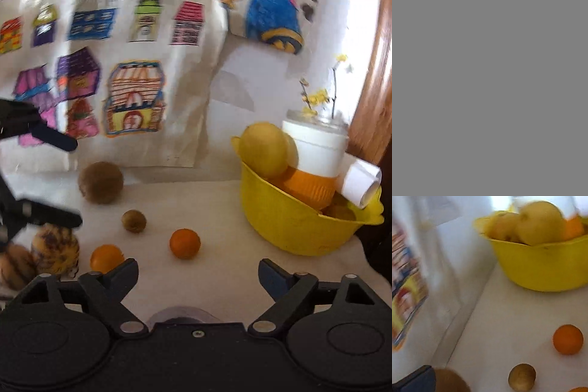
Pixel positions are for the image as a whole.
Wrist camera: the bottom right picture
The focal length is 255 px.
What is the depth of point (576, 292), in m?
0.347
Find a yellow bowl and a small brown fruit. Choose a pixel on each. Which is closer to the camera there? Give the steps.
Yellow bowl: pixel (554, 261), depth ≈ 29.8 cm
Small brown fruit: pixel (522, 377), depth ≈ 23.0 cm
Depths: 23.0 < 29.8
Answer: small brown fruit
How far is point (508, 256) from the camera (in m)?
0.321
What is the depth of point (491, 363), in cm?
27.4
